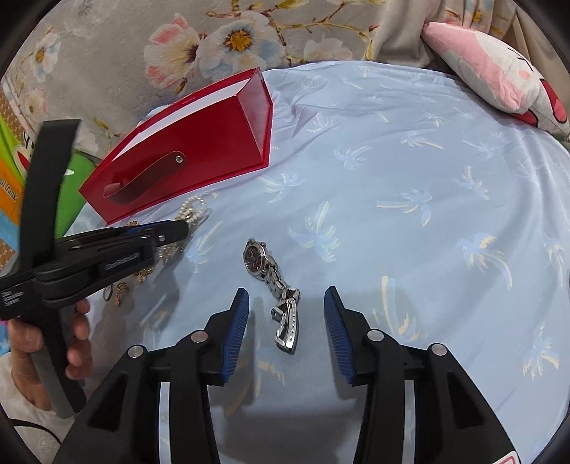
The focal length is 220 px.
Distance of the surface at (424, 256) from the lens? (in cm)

About 12.8 cm

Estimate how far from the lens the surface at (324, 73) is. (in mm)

About 351 mm

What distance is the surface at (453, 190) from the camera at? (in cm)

About 15.2 cm

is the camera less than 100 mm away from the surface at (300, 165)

Nope

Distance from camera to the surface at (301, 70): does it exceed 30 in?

Nope

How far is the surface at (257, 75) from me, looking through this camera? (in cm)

About 27.9 cm

